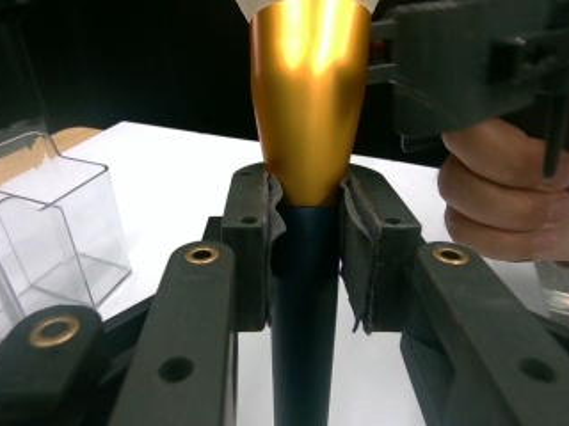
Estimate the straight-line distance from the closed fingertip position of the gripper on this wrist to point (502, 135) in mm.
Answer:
72

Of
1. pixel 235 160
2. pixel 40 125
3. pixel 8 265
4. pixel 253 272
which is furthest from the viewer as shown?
pixel 40 125

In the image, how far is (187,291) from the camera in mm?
61

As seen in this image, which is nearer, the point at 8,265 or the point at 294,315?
the point at 294,315

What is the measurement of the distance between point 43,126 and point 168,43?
5.296ft

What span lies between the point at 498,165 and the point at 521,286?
0.640ft

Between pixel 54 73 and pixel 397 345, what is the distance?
138.3cm

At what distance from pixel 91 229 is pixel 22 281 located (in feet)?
0.162

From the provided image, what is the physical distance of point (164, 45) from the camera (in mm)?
1081

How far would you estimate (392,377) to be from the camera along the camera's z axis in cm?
22.2

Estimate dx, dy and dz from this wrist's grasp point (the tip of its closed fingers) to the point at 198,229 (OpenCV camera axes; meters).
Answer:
(-0.084, 0.013, 0.224)

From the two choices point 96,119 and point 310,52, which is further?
point 96,119

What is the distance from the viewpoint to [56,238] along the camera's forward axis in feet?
0.684

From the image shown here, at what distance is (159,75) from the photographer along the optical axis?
1.139 metres

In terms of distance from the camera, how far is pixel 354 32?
0.259 ft

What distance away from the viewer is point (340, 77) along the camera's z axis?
0.080 meters

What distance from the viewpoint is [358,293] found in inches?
3.22

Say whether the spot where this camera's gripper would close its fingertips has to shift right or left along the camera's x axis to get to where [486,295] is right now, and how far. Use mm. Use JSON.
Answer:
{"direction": "right", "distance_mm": 22}

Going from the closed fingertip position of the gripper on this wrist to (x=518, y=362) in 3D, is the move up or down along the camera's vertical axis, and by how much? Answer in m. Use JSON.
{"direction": "down", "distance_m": 0.016}

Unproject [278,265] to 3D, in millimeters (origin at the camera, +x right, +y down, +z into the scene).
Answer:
(-2, 13, 94)

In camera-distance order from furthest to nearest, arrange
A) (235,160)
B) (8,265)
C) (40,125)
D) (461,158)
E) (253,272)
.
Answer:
(40,125)
(235,160)
(8,265)
(461,158)
(253,272)

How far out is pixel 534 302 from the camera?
0.269 m

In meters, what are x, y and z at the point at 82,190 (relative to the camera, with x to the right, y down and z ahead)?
(-0.116, -0.013, 0.220)

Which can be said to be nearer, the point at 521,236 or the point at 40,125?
the point at 521,236

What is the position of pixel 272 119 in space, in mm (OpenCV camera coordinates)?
(-3, -20, 83)

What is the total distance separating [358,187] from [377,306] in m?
0.027

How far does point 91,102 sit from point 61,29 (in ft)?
0.746
